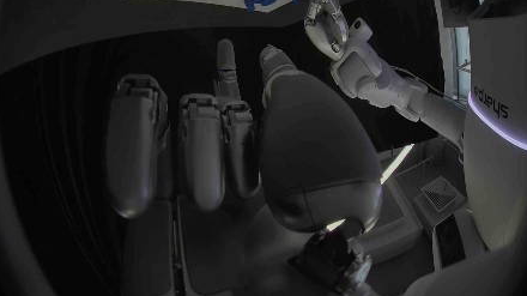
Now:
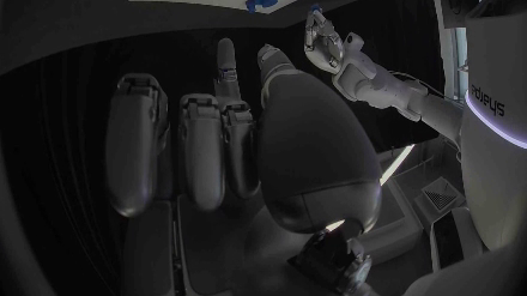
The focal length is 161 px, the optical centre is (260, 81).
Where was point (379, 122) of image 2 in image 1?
[378, 122]
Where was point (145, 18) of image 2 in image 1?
[141, 17]
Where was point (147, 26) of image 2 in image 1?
[144, 25]
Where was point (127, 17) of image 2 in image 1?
[123, 15]
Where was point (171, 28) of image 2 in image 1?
[169, 26]
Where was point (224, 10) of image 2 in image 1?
[222, 8]
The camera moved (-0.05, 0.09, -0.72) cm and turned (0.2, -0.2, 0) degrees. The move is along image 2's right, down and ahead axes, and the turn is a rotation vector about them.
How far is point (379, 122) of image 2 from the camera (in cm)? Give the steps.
Match in image 1: (378, 122)
Lens distortion: too large to triangulate
Depth by eye ≈ 104.3 cm
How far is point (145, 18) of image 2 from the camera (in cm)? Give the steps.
Match in image 1: (141, 17)
Lens distortion: too large to triangulate
Depth by eye ≈ 23.2 cm
